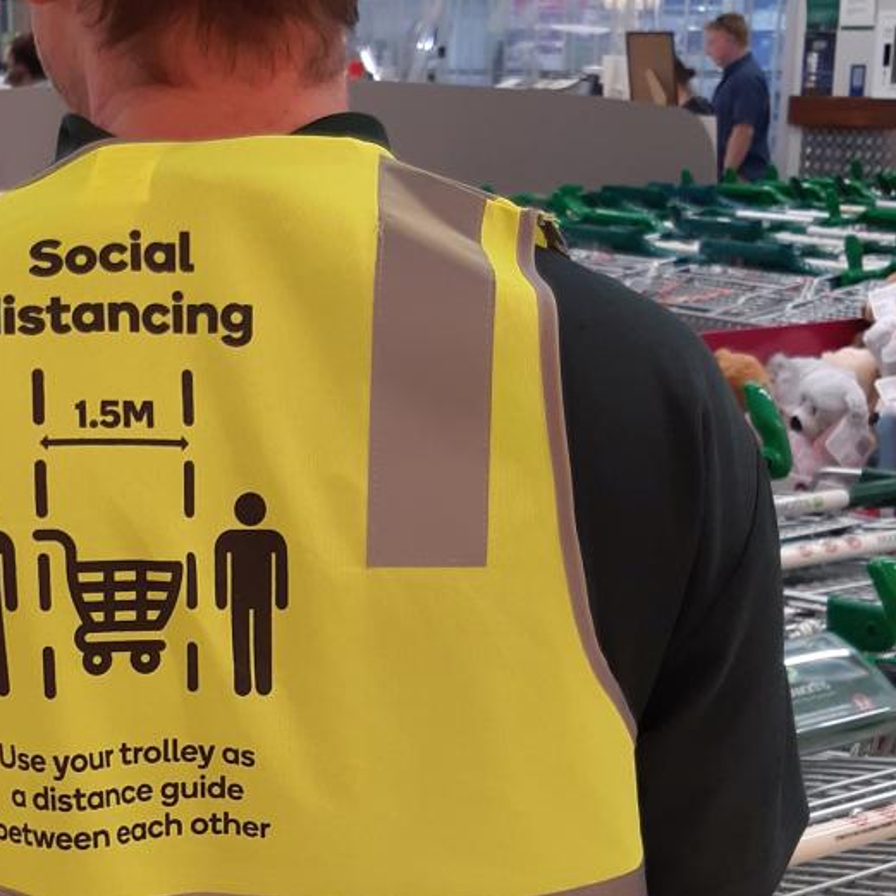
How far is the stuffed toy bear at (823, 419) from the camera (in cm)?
378.5
